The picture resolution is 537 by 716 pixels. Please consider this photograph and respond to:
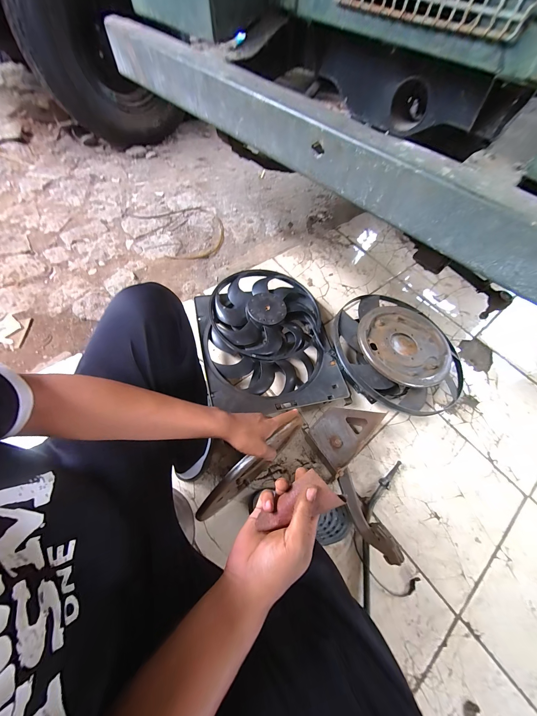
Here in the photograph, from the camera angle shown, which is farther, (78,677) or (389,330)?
(389,330)

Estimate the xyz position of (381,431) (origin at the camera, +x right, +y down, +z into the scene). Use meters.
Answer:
(0.355, 0.232, 0.783)

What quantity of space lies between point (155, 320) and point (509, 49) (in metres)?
0.742

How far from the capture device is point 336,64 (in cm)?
60.9

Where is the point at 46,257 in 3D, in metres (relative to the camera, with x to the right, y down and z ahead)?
(-0.846, -0.383, 0.948)

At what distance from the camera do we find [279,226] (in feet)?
3.802

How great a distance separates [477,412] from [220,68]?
1.175 meters

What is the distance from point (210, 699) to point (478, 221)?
665 millimetres

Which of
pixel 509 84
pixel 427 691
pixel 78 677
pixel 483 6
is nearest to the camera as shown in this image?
pixel 78 677

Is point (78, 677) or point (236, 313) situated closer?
point (78, 677)

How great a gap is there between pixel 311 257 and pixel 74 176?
3.800 feet

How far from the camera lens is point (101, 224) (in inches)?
41.64

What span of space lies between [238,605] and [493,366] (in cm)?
109.2

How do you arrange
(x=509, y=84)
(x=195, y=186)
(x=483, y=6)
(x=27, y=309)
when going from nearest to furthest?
(x=483, y=6), (x=509, y=84), (x=27, y=309), (x=195, y=186)

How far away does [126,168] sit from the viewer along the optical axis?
1238mm

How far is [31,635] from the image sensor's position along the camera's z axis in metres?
0.188

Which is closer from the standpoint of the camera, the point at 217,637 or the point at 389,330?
the point at 217,637

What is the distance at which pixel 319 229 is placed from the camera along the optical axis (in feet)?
3.901

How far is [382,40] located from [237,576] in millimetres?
958

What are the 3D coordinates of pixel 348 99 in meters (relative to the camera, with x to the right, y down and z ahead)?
(0.210, -0.683, 0.659)

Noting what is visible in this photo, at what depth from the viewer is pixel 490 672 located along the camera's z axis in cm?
54.5

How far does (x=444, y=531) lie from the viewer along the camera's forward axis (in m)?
0.666

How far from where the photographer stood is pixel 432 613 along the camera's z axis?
58.8 centimetres
